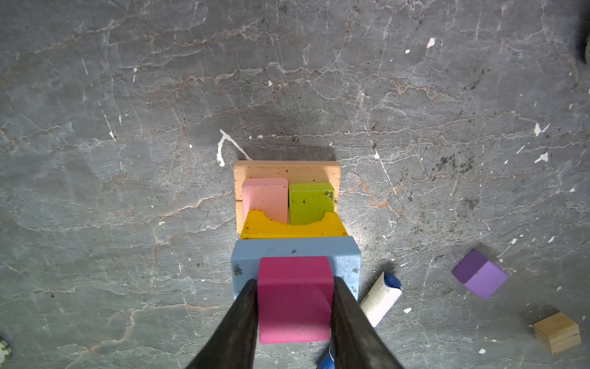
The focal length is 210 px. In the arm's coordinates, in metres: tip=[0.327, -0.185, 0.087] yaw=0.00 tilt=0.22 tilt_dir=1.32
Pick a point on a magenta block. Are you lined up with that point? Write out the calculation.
Magenta block: at (293, 307)
Spot straight below the gripper: (292, 294)
Offset right in the image ≈ 0.000 m
Offset up in the image ≈ 0.005 m (as if seen from straight overhead; perspective puts the point's pixel below the landing spot)
Image right, in the arm's axes = (cos(yaw), sin(yaw)) = (cos(0.00), sin(0.00)) = (1.000, 0.000)
Image up, in the arm's axes = (-sin(yaw), cos(yaw)) = (0.000, 1.000)
Move = offset right × image right + offset up × image up = 0.000 × (1.000, 0.000) + 0.005 × (0.000, 1.000) = (0.000, 0.005) m
Goal = tip + move = (0.327, -0.185) + (0.000, 0.005) = (0.327, -0.180) m
Length of the move = √(0.000² + 0.005²) = 0.005 m
Lined up (within 0.02 m)? 0.005 < 0.02, so yes
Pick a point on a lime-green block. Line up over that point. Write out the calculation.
Lime-green block: at (311, 203)
Spot straight below the gripper: (292, 294)
Offset right in the image ≈ 0.015 m
Offset up in the image ≈ 0.023 m
Image right, in the arm's axes = (cos(yaw), sin(yaw)) = (cos(0.00), sin(0.00)) = (1.000, 0.000)
Image up, in the arm's axes = (-sin(yaw), cos(yaw)) = (0.000, 1.000)
Move = offset right × image right + offset up × image up = 0.015 × (1.000, 0.000) + 0.023 × (0.000, 1.000) = (0.015, 0.023) m
Goal = tip + move = (0.327, -0.185) + (0.015, 0.023) = (0.342, -0.162) m
Length of the move = √(0.015² + 0.023²) = 0.027 m
Already lined up (within 0.02 m)? 0.027 ≥ 0.02, so no
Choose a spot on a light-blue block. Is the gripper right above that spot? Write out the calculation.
Light-blue block: at (287, 247)
Spot straight below the gripper: (292, 294)
Offset right in the image ≈ -0.002 m
Offset up in the image ≈ 0.017 m
Image right, in the arm's axes = (cos(yaw), sin(yaw)) = (cos(0.00), sin(0.00)) = (1.000, 0.000)
Image up, in the arm's axes = (-sin(yaw), cos(yaw)) = (0.000, 1.000)
Move = offset right × image right + offset up × image up = -0.002 × (1.000, 0.000) + 0.017 × (0.000, 1.000) = (-0.002, 0.017) m
Goal = tip + move = (0.327, -0.185) + (-0.002, 0.017) = (0.325, -0.168) m
Length of the move = √((-0.002)² + 0.017²) = 0.017 m
Lined up (within 0.02 m)? 0.017 < 0.02, so yes
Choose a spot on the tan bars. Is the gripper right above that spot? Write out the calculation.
Tan bars: at (287, 169)
Spot straight below the gripper: (292, 294)
Offset right in the image ≈ 0.000 m
Offset up in the image ≈ 0.041 m
Image right, in the arm's axes = (cos(yaw), sin(yaw)) = (cos(0.00), sin(0.00)) = (1.000, 0.000)
Image up, in the arm's axes = (-sin(yaw), cos(yaw)) = (0.000, 1.000)
Move = offset right × image right + offset up × image up = 0.000 × (1.000, 0.000) + 0.041 × (0.000, 1.000) = (0.000, 0.041) m
Goal = tip + move = (0.327, -0.185) + (0.000, 0.041) = (0.327, -0.144) m
Length of the move = √(0.000² + 0.041²) = 0.041 m
Lined up (within 0.02 m)? 0.041 ≥ 0.02, so no
